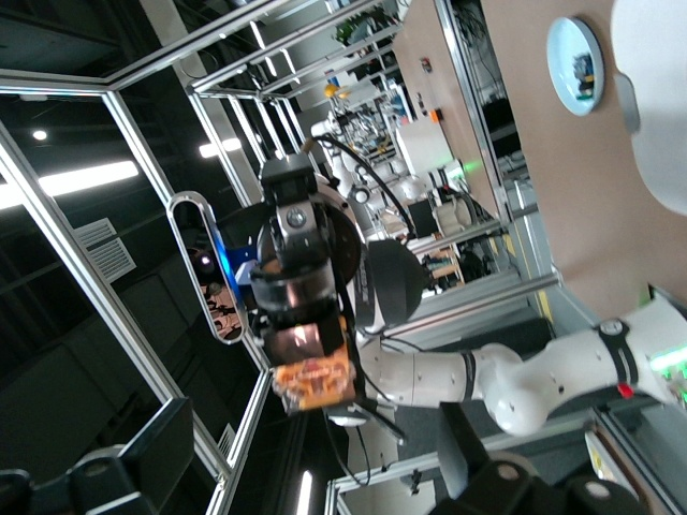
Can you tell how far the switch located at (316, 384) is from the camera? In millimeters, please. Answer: 179 mm
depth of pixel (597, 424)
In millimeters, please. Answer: 1571 mm
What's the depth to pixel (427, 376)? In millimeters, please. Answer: 812 mm
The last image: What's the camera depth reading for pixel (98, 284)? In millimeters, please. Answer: 977 mm
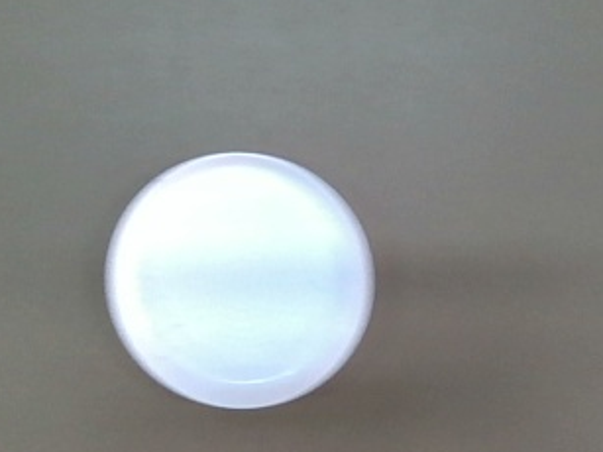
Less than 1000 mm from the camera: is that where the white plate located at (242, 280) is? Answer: yes
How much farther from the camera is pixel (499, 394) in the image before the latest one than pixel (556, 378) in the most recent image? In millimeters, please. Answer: 198 mm
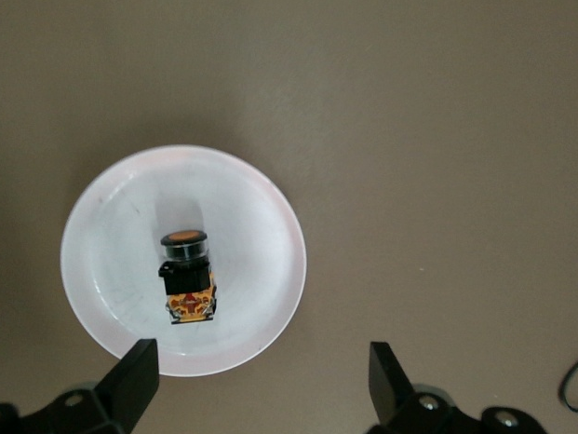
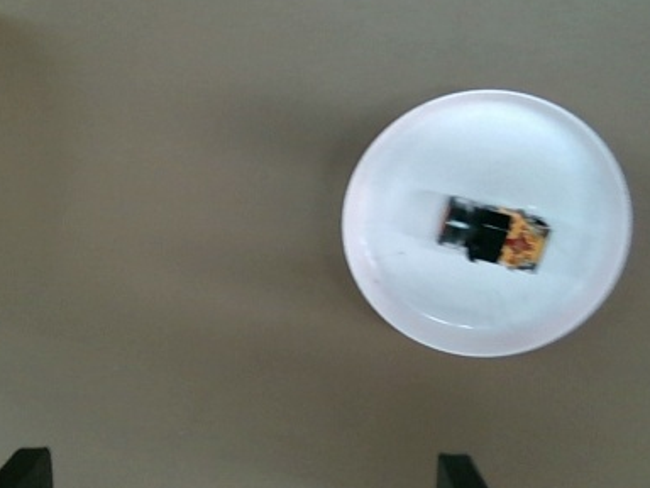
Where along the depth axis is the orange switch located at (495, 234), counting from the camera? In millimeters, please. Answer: 431 mm
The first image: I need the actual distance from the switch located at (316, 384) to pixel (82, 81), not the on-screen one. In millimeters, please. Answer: 1422 mm
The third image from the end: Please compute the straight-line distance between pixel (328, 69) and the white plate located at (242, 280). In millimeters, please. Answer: 159 mm
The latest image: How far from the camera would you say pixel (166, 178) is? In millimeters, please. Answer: 489 mm
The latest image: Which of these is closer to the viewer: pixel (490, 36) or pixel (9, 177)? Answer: pixel (490, 36)
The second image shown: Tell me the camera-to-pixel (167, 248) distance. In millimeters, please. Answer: 552 mm
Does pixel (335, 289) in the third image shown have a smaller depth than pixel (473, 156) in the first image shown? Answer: yes
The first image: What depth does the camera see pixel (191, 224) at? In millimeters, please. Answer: 295 mm
